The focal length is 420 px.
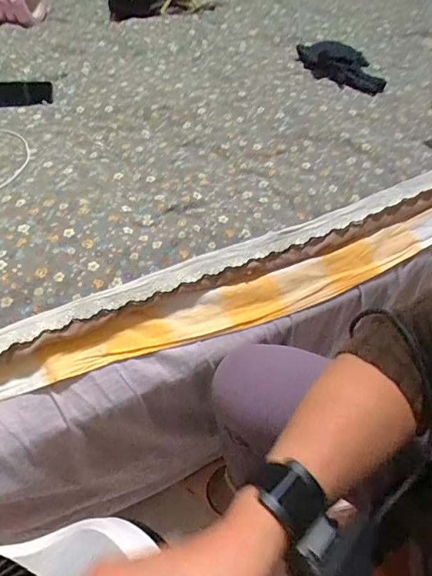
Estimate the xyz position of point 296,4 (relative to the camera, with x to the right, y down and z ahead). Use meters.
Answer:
(0.188, -0.666, 0.988)

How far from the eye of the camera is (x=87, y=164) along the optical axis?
1.946 ft

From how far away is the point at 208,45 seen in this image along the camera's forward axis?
0.86m

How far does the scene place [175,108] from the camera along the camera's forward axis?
0.69m

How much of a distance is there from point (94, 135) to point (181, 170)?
6.44 inches

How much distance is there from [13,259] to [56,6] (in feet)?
2.87

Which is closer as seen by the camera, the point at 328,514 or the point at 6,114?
the point at 328,514

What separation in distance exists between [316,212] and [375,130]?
0.679 ft

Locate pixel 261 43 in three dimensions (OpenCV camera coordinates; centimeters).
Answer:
(9.2, -49.9, 85.5)

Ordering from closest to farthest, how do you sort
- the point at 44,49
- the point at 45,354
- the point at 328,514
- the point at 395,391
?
1. the point at 328,514
2. the point at 395,391
3. the point at 45,354
4. the point at 44,49

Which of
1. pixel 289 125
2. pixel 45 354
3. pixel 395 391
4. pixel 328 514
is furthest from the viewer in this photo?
pixel 289 125

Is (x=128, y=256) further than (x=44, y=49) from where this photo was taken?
No

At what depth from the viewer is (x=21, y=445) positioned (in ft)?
1.48

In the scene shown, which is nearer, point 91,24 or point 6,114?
point 6,114

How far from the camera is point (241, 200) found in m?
0.58

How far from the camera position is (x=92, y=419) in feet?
1.57

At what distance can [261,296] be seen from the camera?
55.5cm

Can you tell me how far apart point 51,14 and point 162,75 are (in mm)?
464

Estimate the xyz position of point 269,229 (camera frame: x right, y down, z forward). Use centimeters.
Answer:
(7.1, -7.7, 55.4)

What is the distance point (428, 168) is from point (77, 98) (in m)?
0.59

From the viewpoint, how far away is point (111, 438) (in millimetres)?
533

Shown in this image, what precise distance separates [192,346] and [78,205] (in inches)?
8.84

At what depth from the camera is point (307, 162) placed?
0.62 meters
